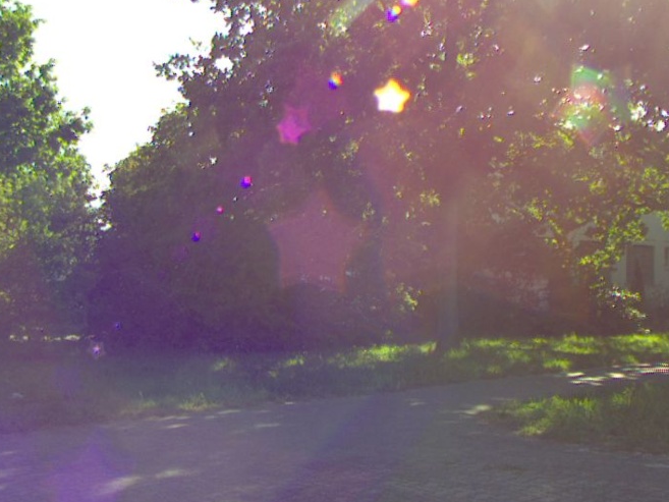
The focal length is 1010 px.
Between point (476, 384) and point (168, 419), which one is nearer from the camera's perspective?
point (168, 419)

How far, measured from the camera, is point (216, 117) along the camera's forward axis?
18.7 meters

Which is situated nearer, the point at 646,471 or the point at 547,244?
the point at 646,471

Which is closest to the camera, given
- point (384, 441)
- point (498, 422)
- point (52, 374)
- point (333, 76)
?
point (384, 441)

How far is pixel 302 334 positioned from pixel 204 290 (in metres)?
3.61

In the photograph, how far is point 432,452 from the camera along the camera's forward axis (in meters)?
9.39

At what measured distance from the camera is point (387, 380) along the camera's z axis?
51.3 feet

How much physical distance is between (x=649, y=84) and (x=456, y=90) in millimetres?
3951

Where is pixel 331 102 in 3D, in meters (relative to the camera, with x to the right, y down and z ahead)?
(-0.11, -2.61, 18.82)

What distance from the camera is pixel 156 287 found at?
20188mm

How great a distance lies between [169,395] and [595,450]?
5138 mm

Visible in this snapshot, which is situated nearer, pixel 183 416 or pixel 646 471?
pixel 646 471

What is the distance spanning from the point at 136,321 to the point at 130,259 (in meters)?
1.30

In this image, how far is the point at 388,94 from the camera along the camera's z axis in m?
19.1

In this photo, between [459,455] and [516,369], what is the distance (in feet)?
31.7

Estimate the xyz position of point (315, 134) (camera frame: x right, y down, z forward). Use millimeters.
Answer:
(-444, -2262, 20846)

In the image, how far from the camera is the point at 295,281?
23.7m

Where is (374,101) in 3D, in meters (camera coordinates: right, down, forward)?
(0.66, -2.66, 19.31)

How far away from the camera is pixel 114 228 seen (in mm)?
23028

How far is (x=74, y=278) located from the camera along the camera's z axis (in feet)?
60.3

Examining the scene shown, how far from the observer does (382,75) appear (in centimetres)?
1909

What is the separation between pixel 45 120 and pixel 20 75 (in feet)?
4.78

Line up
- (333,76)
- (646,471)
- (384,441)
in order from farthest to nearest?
1. (333,76)
2. (384,441)
3. (646,471)
